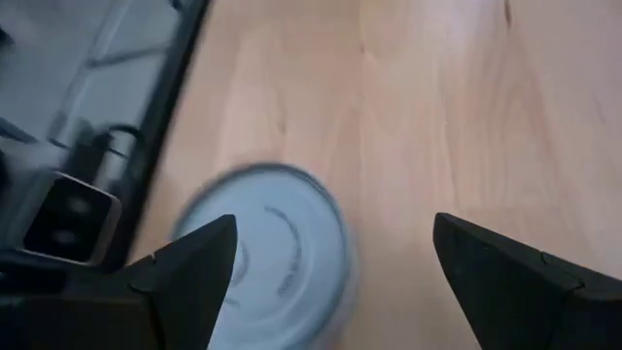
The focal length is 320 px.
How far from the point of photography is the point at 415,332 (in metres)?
0.130

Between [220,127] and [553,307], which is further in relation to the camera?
[220,127]

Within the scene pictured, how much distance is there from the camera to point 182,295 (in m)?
0.069

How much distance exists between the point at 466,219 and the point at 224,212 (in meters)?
0.112

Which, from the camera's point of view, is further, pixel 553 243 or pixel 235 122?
pixel 235 122

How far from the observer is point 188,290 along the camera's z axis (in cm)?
7.2

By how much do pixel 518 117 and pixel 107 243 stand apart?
0.773 ft

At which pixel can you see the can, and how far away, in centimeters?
(272,255), 13.1 centimeters

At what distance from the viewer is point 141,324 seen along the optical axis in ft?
0.182

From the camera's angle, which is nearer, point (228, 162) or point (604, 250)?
point (604, 250)

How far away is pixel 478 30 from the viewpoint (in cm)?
18.8

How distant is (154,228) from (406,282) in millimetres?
152

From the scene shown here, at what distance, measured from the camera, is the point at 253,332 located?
11.9cm

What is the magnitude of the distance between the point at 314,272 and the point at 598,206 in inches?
4.77

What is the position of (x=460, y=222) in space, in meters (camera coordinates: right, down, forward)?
(0.046, 0.015, 0.096)

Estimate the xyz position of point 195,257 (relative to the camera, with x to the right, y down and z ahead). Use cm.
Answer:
(-2.7, 2.0, 7.5)

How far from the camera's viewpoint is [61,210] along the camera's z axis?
0.166 meters

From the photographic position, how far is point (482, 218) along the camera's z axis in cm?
14.2
